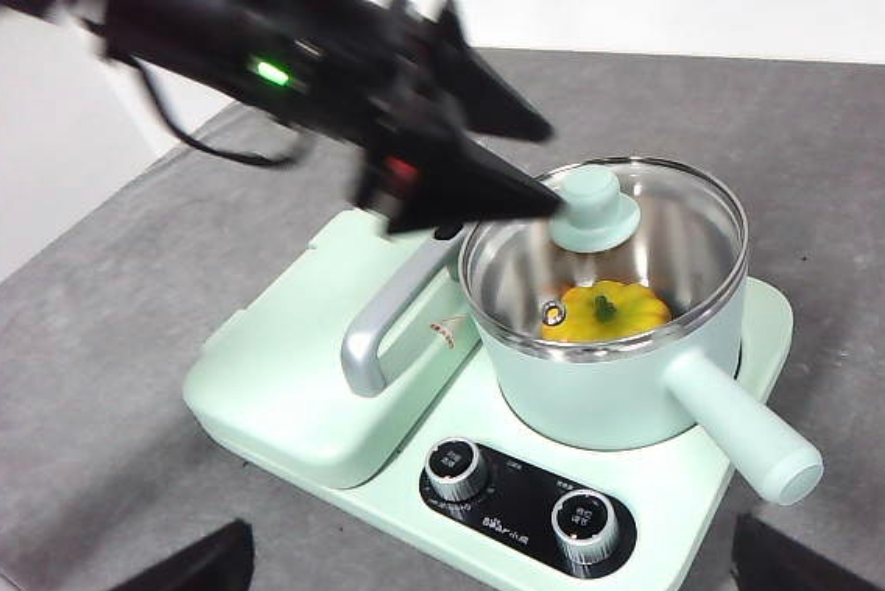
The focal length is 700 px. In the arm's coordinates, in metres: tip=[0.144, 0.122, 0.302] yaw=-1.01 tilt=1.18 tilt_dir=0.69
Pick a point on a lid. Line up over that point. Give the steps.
Lid: at (589, 268)
Going straight down, the gripper lands: below the picture
Error right in the picture ≈ 0.014 m
Error up in the picture ≈ 0.277 m
Picture right, in the arm's axes = (cos(yaw), sin(yaw)) = (cos(-1.01), sin(-1.01)) = (0.532, -0.847)
Picture up, in the arm's axes = (-sin(yaw), cos(yaw)) = (0.847, 0.532)
Move = error right × picture right + error up × picture up = 0.014 × (0.532, -0.847) + 0.277 × (0.847, 0.532) = (0.242, 0.136) m
New position = tip + move = (0.144, 0.122) + (0.242, 0.136) = (0.386, 0.258) m
Length of the move = √(0.242² + 0.136²) = 0.278 m
Lined up before moving (within 0.02 m)? 0.278 ≥ 0.02, so no
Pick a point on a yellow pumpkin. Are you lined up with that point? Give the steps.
Yellow pumpkin: at (609, 311)
Going straight down, the gripper lands: below the picture
Error right in the picture ≈ 0.021 m
Error up in the picture ≈ 0.241 m
Picture right, in the arm's axes = (cos(yaw), sin(yaw)) = (cos(-1.01), sin(-1.01)) = (0.532, -0.847)
Picture up, in the arm's axes = (-sin(yaw), cos(yaw)) = (0.847, 0.532)
Move = error right × picture right + error up × picture up = 0.021 × (0.532, -0.847) + 0.241 × (0.847, 0.532) = (0.215, 0.110) m
New position = tip + move = (0.144, 0.122) + (0.215, 0.110) = (0.359, 0.232) m
Length of the move = √(0.215² + 0.110²) = 0.242 m
Lined up (within 0.02 m)? 0.242 ≥ 0.02, so no
